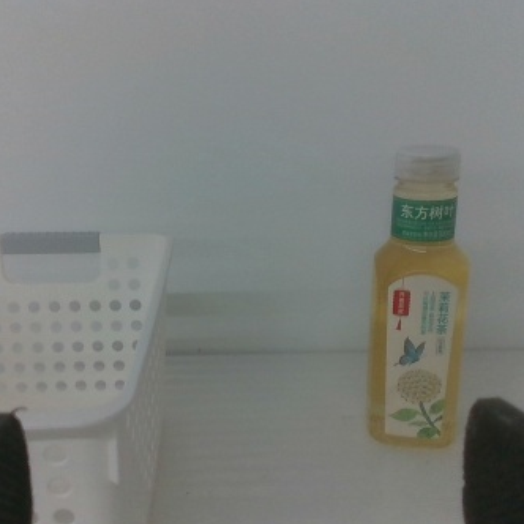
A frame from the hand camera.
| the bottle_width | 6 centimetres. |
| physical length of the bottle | 21 centimetres. |
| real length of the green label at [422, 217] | 4 centimetres. |
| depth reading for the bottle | 47 centimetres. |
